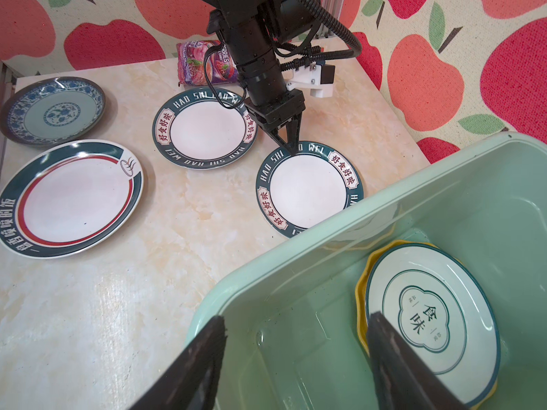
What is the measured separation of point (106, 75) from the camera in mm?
491

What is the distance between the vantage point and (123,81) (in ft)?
1.596

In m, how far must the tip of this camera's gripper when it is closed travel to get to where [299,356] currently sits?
0.242

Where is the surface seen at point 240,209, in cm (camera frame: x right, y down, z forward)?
(-5.1, 0.6, 37.9)

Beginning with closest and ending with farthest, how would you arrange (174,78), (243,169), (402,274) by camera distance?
(402,274)
(243,169)
(174,78)

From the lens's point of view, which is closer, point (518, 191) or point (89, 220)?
point (518, 191)

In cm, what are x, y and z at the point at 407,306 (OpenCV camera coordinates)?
(18.3, 13.0, 30.1)

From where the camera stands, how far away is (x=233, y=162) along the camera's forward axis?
15.45 inches

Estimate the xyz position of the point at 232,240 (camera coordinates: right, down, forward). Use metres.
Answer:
(-0.060, 0.049, 0.358)

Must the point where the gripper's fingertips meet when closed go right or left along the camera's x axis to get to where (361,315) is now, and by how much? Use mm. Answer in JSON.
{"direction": "right", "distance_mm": 105}

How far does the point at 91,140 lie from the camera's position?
402 mm

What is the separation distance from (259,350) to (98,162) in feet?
1.209

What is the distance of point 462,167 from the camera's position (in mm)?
191

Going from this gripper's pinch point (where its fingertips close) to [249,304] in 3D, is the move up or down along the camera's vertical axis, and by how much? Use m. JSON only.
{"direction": "down", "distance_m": 0.025}

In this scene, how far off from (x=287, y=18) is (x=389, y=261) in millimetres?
324

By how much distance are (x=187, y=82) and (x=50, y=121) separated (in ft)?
0.774

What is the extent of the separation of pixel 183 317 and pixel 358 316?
22.5 cm

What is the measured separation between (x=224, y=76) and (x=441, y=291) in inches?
20.45

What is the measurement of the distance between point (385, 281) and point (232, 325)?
225 millimetres

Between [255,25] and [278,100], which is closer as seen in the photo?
[255,25]

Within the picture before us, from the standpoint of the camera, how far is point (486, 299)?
0.295 metres

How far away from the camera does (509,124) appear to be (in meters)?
0.304

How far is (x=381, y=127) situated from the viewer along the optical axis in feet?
1.512

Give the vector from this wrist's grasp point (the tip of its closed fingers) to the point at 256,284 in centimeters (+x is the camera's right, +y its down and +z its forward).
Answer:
(-1.9, 0.1, 5.5)

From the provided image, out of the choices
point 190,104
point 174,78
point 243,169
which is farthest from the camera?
point 174,78

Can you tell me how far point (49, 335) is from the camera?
30.7 centimetres

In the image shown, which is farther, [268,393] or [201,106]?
[201,106]
